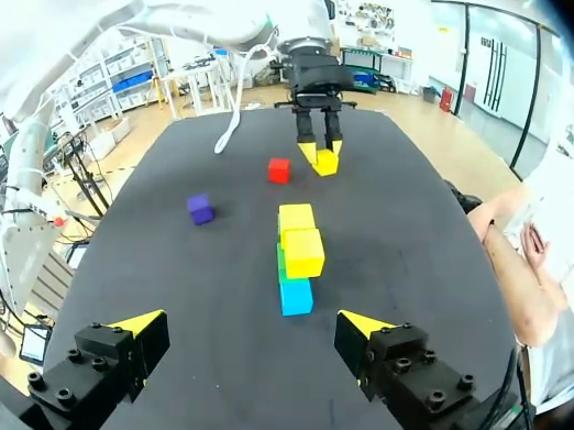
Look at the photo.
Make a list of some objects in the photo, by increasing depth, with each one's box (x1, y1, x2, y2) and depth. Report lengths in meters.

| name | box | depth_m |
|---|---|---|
| blue cube | [279, 278, 313, 316] | 0.221 |
| purple cube | [188, 194, 214, 225] | 0.325 |
| red cube | [268, 158, 290, 184] | 0.366 |
| black tripod | [63, 131, 110, 218] | 1.054 |
| blue storage bin | [112, 70, 153, 92] | 3.170 |

